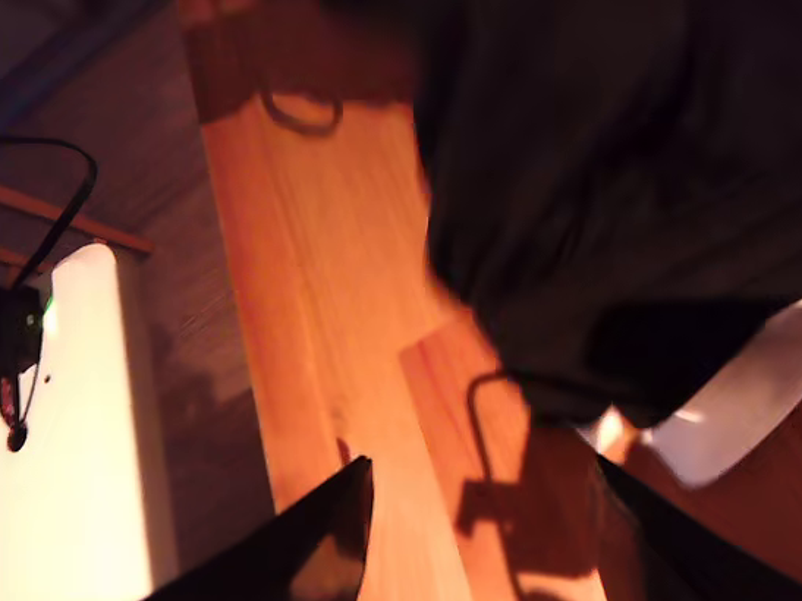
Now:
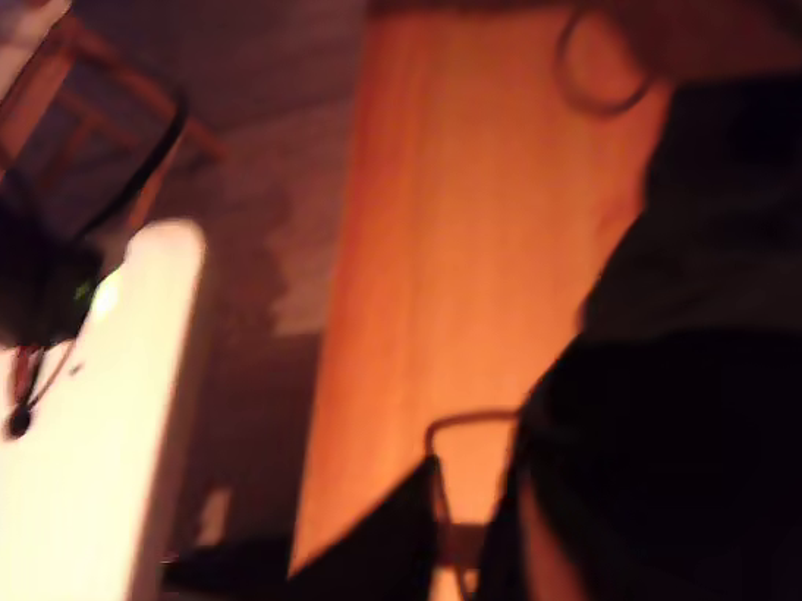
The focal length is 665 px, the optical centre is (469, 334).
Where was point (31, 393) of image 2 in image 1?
[19, 411]
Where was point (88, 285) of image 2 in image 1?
[35, 313]
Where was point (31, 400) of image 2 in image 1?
[21, 416]
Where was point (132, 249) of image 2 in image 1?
[58, 272]
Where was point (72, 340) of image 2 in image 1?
[37, 362]
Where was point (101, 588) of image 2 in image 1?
[120, 517]
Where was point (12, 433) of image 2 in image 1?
[14, 449]
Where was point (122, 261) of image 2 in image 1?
[54, 288]
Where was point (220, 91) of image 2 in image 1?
[126, 193]
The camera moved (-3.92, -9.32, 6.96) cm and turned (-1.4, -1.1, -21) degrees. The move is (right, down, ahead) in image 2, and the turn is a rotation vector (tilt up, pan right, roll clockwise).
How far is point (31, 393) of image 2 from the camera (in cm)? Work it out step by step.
Same point in image 1: (19, 411)
Lens distortion: small
Corrected for the turn = (19, 411) rotated by (1.4, 1.1, 21) degrees = (42, 232)
Disparity in y = 232 - 393 = -161 px
Pixels from centre = 232 - 334 = -102 px
Depth = (focal length · move down - pixels from centre · move ahead) / disparity = (665 · (-9.32) - (-102) · 6.96) / (-161) = (-6197.8 - (-709.92)) / (-161) = -5487.88 / (-161) = 34.1 cm
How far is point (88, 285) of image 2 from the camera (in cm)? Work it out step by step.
Same point in image 1: (35, 313)
Lens distortion: small
Corrected for the turn = (35, 313) rotated by (1.4, 1.1, 21) degrees = (90, 147)
Disparity in y = 147 - 285 = -138 px
Pixels from centre = 147 - 334 = -187 px
Depth = (focal length · move down - pixels from centre · move ahead) / disparity = (665 · (-9.32) - (-187) · 6.96) / (-138) = (-6197.8 - (-1301.52)) / (-138) = -4896.28 / (-138) = 35.5 cm
